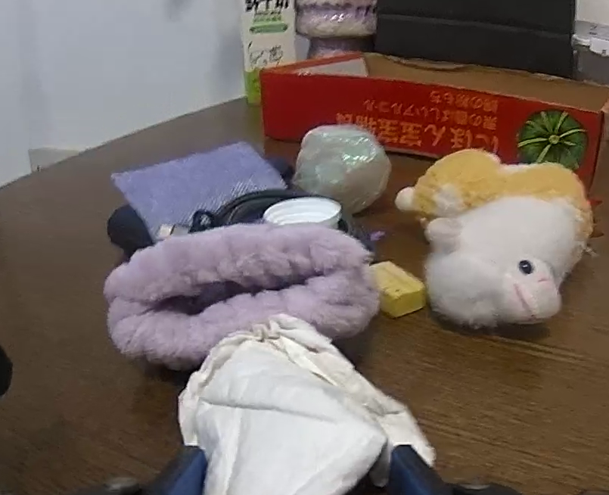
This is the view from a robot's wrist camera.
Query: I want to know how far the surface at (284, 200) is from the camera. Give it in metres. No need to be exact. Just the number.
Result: 0.33
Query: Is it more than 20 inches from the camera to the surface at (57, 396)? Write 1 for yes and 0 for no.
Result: 0
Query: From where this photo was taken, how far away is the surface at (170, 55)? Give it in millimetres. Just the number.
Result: 1029
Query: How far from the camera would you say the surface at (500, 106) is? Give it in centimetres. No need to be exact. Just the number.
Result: 43
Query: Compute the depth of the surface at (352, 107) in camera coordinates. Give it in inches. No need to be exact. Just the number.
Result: 20
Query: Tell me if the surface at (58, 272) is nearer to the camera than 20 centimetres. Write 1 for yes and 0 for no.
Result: 0
